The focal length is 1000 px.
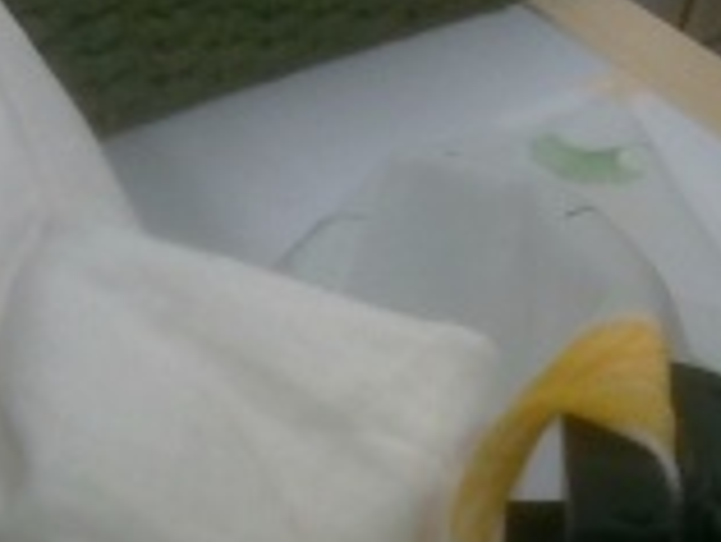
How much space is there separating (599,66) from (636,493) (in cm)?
40.8

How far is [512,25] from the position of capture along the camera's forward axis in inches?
18.81

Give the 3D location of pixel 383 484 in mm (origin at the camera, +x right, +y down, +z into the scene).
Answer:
(4, 34, 158)

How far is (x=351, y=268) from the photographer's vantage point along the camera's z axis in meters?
0.346

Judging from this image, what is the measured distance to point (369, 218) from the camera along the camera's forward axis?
366 mm

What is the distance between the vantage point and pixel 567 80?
45.0 centimetres

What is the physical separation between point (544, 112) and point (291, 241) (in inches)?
5.45

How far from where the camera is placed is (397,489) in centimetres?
15.7

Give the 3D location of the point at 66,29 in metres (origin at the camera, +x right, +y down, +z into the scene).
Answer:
(-0.090, -0.075, 0.348)

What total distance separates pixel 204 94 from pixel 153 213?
0.061 m

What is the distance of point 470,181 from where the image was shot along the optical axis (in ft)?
1.243

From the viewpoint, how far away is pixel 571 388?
9.8 centimetres

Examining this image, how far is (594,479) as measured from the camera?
8.2cm

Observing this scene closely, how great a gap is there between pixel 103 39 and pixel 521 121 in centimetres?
16.3

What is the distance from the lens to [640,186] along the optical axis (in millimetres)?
400

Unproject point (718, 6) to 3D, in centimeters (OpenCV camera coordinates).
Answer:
(67.4, -50.0, 184.8)
